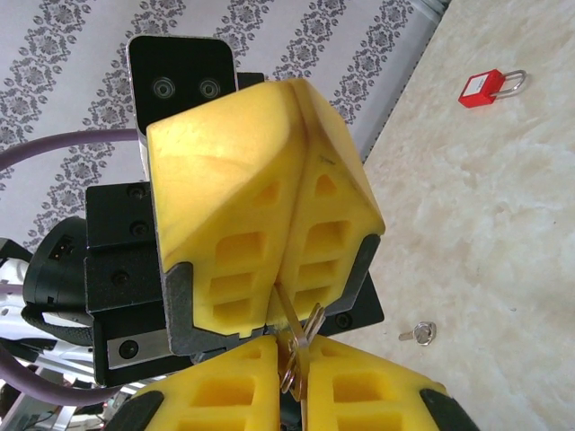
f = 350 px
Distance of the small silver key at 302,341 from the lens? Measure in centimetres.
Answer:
I'd estimate 7.7 cm.
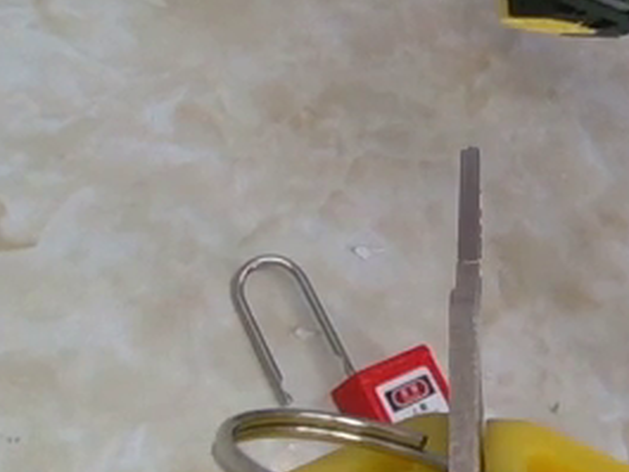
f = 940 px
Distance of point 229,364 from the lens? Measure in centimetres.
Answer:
I'd estimate 35.6 cm.
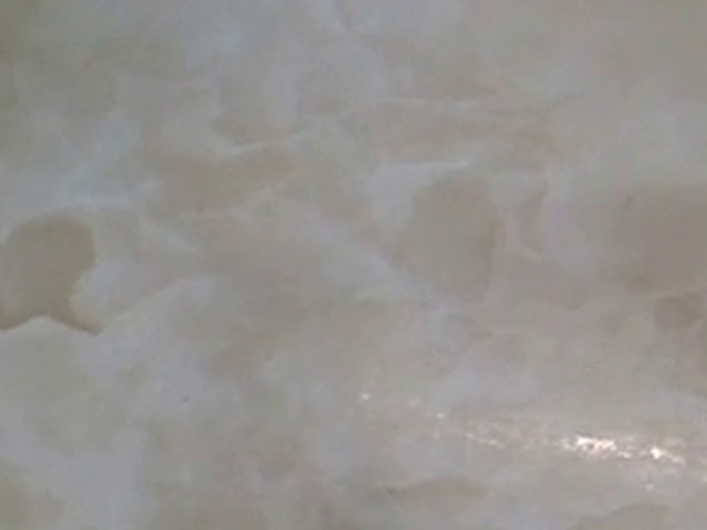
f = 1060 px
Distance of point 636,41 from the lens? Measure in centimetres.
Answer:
I'd estimate 20.4 cm.
